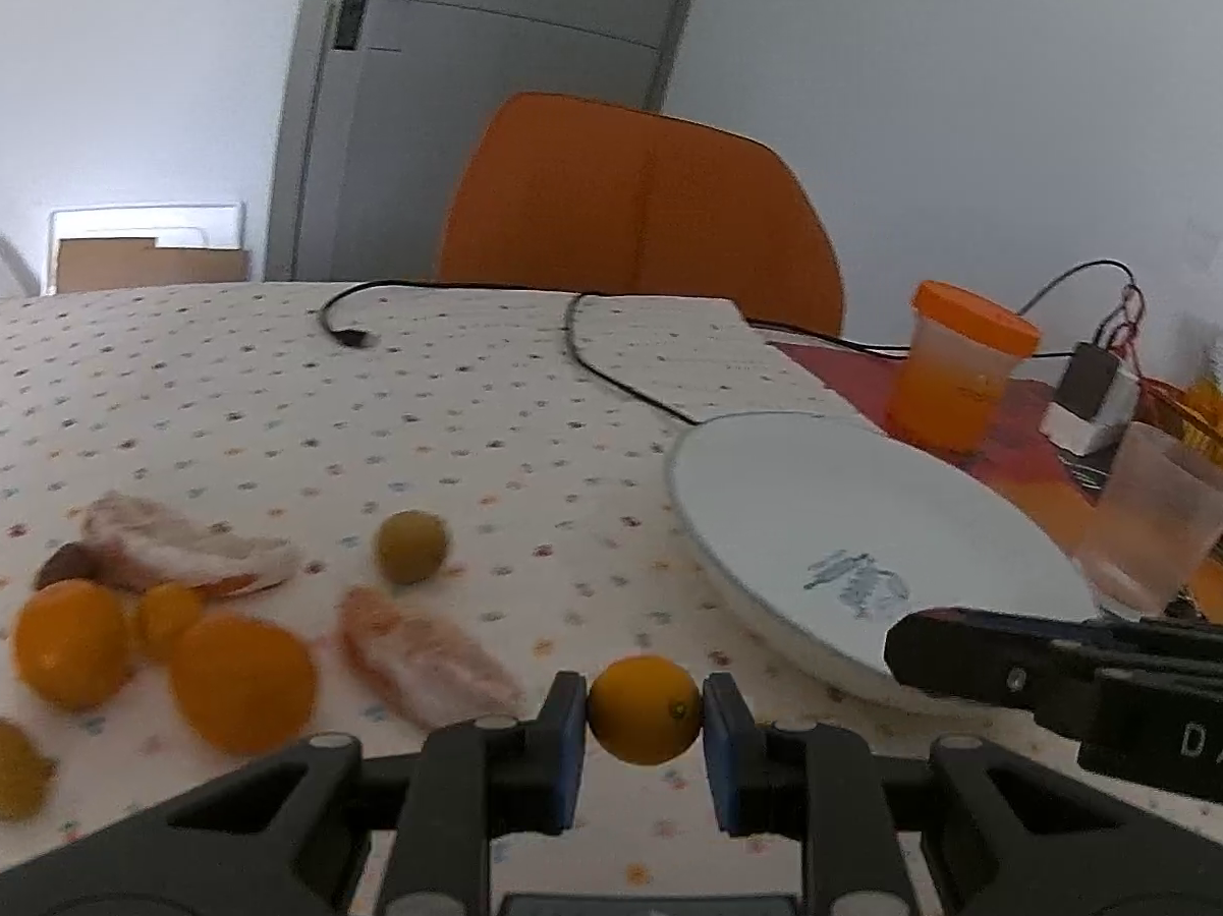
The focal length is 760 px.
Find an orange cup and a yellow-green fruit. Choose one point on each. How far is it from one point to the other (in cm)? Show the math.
Orange cup: pixel (970, 344), depth ≈ 49.4 cm
Yellow-green fruit: pixel (410, 546), depth ≈ 25.7 cm
Gap across the image ≈ 33.6 cm
Depth gap = 49.4 - 25.7 = 23.7 cm
Distance = √(gap across the image² + depth gap²) = √(33.6² + 23.7²) = 41.1 cm
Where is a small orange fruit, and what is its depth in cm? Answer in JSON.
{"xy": [240, 675], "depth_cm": 17.3}
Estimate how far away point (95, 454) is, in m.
0.27
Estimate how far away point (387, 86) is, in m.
1.37
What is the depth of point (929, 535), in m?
0.37
